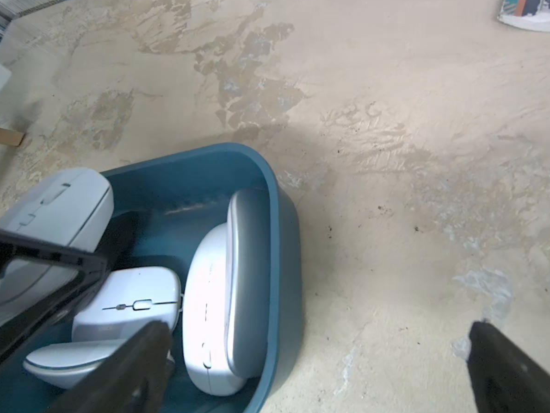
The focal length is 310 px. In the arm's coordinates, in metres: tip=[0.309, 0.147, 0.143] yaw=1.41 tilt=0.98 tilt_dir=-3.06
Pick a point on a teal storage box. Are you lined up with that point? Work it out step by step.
Teal storage box: at (180, 187)
Going straight down, the gripper lands at: (386, 341)
Offset right in the picture ≈ -0.160 m
Offset up in the picture ≈ 0.108 m
Picture right, in the arm's axes = (cos(yaw), sin(yaw)) = (cos(1.41), sin(1.41)) = (0.160, 0.987)
Picture up, in the arm's axes = (-sin(yaw), cos(yaw)) = (-0.987, 0.160)
Move = offset right × picture right + offset up × picture up = -0.160 × (0.160, 0.987) + 0.108 × (-0.987, 0.160) = (-0.132, -0.141) m
Target = tip + move = (0.309, 0.147) + (-0.132, -0.141) = (0.177, 0.006) m
Distance to move = √((-0.132)² + (-0.141)²) = 0.193 m
Lined up (within 0.02 m)? 0.193 ≥ 0.02, so no
